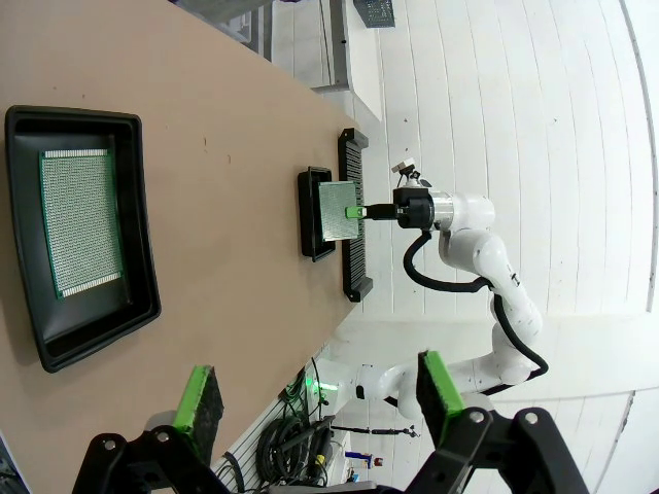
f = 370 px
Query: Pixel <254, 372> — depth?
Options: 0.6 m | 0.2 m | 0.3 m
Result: 0.6 m
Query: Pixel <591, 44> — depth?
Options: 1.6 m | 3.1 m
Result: 1.6 m
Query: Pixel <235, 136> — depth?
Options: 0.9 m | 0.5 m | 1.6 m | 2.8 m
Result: 0.5 m
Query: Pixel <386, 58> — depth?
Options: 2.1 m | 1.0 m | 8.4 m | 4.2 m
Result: 2.1 m
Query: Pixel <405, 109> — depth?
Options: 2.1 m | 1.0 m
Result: 2.1 m
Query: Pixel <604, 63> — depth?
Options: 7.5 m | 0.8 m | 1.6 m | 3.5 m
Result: 1.6 m
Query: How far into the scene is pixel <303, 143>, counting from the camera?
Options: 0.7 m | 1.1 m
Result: 0.7 m
